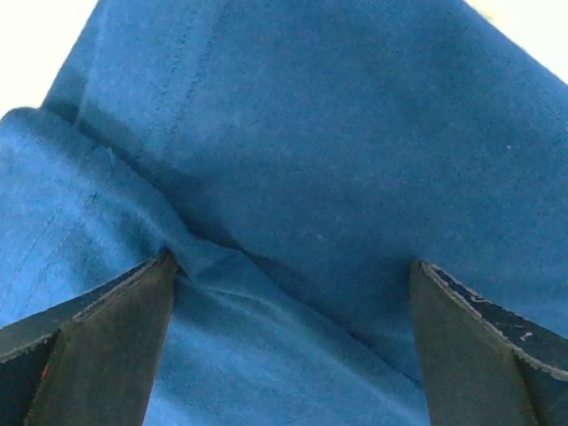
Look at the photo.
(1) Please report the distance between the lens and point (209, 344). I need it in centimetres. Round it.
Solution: Roughly 16 cm.
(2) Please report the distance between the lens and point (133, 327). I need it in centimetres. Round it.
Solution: Roughly 12 cm.
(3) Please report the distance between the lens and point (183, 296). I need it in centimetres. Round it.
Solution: Roughly 15 cm.
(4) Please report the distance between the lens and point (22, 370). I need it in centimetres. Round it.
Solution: Roughly 8 cm.
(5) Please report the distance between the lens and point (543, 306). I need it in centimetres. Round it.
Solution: Roughly 15 cm.
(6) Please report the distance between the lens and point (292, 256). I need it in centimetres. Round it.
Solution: Roughly 15 cm.
